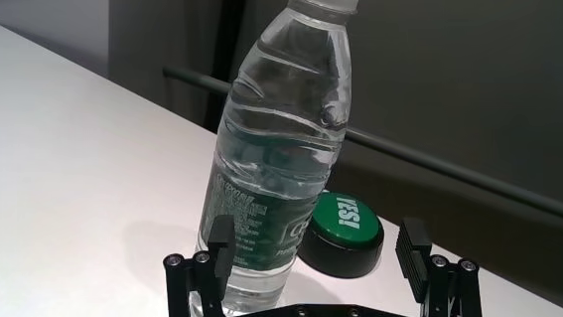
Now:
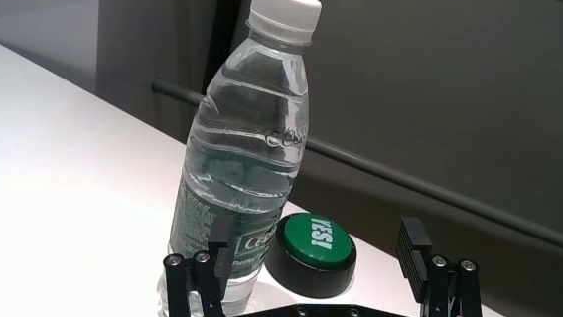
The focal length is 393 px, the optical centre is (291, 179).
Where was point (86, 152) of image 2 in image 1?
[103, 139]
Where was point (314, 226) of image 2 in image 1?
[340, 205]
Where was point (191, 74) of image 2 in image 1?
[200, 59]
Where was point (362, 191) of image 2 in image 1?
[378, 172]
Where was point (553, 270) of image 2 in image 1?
out of view
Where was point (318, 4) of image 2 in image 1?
out of view
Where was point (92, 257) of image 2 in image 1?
[116, 247]
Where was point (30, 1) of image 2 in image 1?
out of view
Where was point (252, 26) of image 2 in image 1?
out of view
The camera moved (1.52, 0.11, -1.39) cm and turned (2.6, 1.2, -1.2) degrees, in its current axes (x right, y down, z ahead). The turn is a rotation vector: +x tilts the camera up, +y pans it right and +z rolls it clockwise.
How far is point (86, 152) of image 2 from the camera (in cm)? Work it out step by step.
In image 1: (103, 139)
Lens distortion: small
Without the rotation = (103, 139) rotated by (-2.6, -1.2, 1.2) degrees = (94, 153)
Disparity in x = 94 − 86 = 8 px, too small to triangulate
Depth ≈ 41.5 cm
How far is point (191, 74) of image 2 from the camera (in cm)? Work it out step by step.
In image 1: (200, 59)
Lens distortion: small
Without the rotation = (200, 59) rotated by (-2.6, -1.2, 1.2) degrees = (195, 76)
Disparity in x = 195 − 191 = 4 px, too small to triangulate
Depth ≈ 87.1 cm
